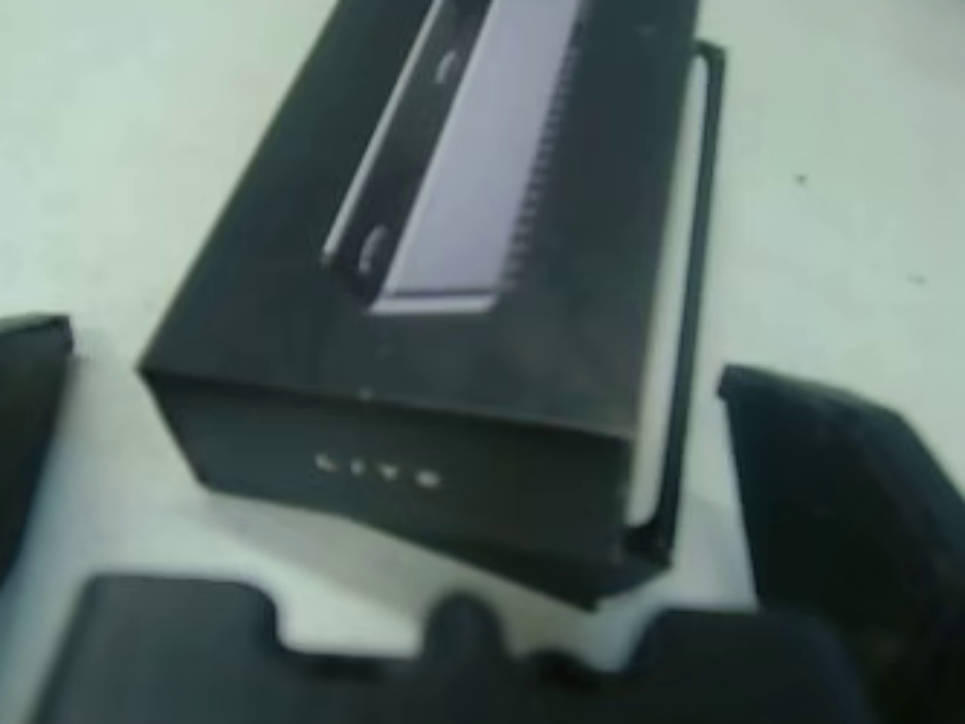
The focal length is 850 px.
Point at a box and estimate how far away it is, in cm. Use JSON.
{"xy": [401, 343], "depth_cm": 9.6}
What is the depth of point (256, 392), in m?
0.095
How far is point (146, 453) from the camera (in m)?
0.115
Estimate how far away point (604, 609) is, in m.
0.115
